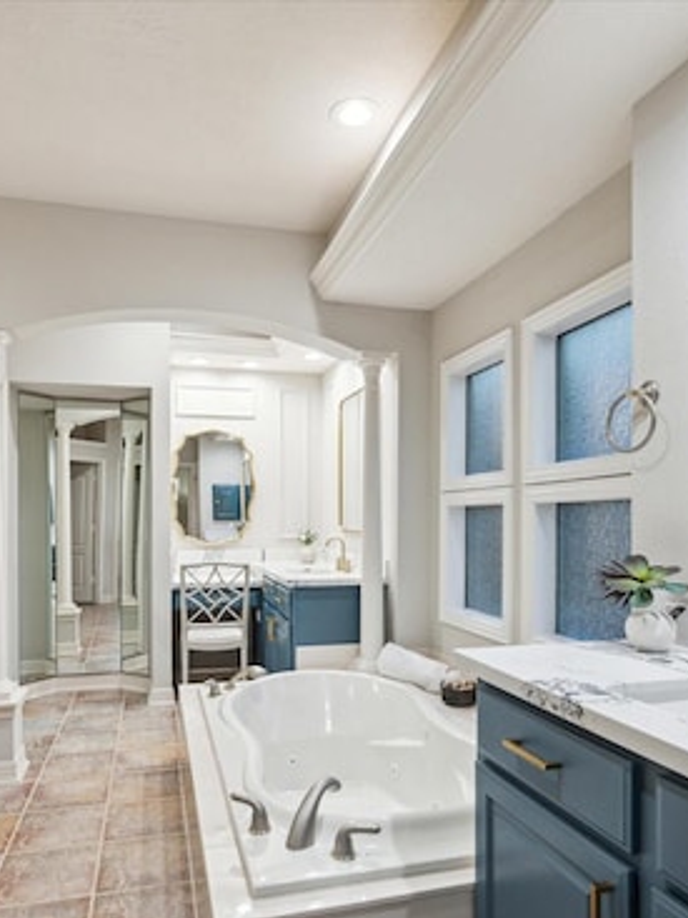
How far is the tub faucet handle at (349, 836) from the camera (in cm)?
156.0
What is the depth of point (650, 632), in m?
1.442
